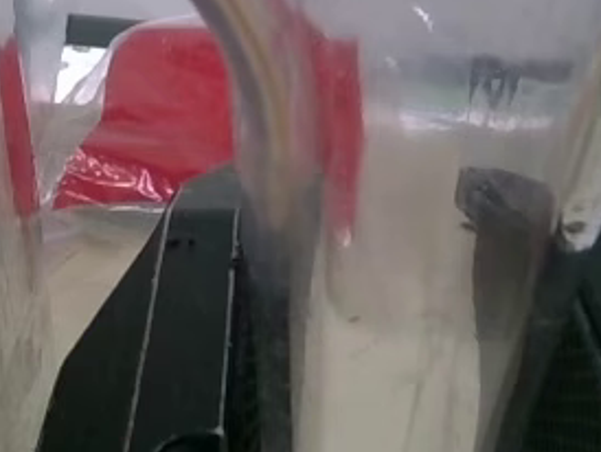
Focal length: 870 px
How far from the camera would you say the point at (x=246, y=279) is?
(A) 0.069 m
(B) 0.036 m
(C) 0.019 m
A
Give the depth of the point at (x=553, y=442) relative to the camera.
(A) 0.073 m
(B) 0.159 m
A
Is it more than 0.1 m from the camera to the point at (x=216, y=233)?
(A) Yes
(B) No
B
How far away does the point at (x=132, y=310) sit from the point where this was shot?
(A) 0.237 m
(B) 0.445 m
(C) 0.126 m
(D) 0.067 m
D
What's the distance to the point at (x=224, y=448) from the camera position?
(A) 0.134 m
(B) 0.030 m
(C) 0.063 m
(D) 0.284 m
C
